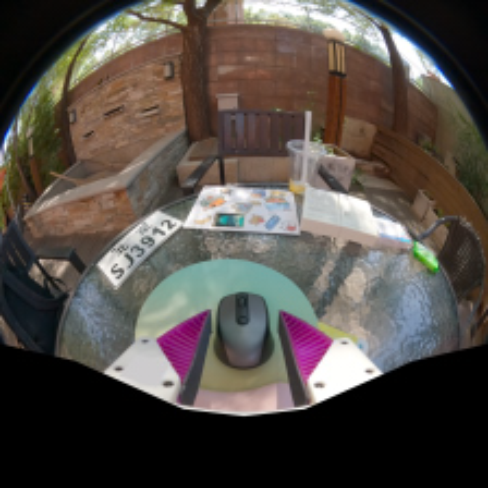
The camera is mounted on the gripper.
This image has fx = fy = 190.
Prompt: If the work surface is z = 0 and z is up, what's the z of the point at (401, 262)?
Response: 0.0 cm.

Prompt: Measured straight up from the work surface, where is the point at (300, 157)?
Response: 9.0 cm.

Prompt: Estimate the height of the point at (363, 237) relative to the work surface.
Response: 1.6 cm.

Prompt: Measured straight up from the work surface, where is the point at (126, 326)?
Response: 0.0 cm.

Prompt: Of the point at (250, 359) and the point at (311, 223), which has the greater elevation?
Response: The point at (250, 359).

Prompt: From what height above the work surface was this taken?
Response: 22.4 cm.

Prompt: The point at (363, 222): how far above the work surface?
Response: 2.5 cm.

